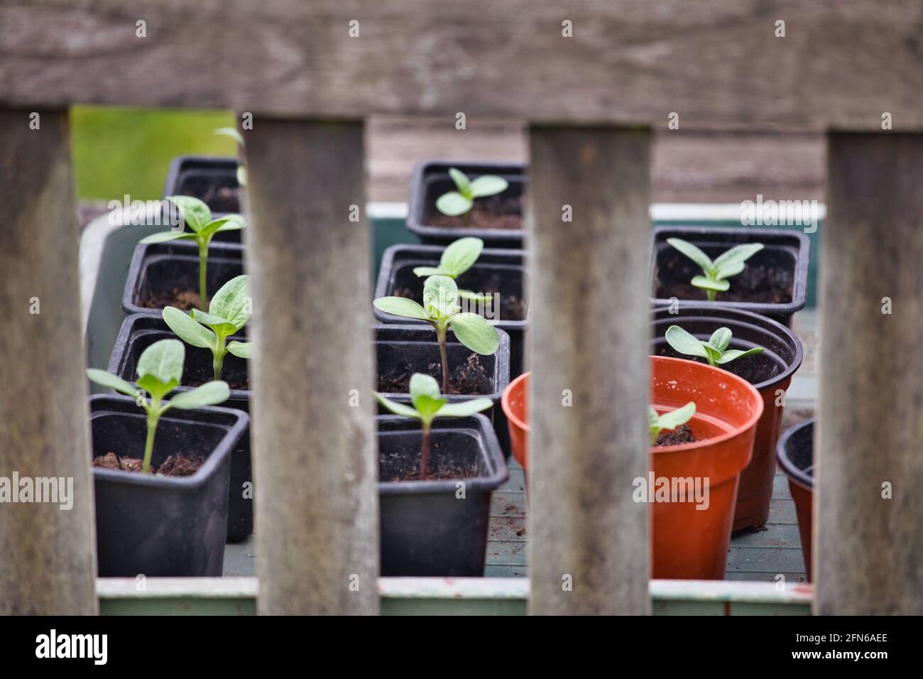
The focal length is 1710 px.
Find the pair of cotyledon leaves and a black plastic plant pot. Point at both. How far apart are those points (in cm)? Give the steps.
Pair of cotyledon leaves: pixel (165, 378), depth ≈ 94.0 cm
Black plastic plant pot: pixel (193, 377), depth ≈ 112.7 cm
Gap in the image plane ≈ 1.4 cm
Depth gap = 112.7 − 94.0 = 18.7 cm
Distance = √(gap in the image plane² + depth gap²) = √(1.4² + 18.7²) = 18.8 cm
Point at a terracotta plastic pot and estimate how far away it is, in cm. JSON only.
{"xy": [757, 375], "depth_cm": 111.8}
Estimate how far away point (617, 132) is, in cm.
79.4
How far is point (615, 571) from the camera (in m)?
0.853
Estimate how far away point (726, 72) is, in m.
0.784
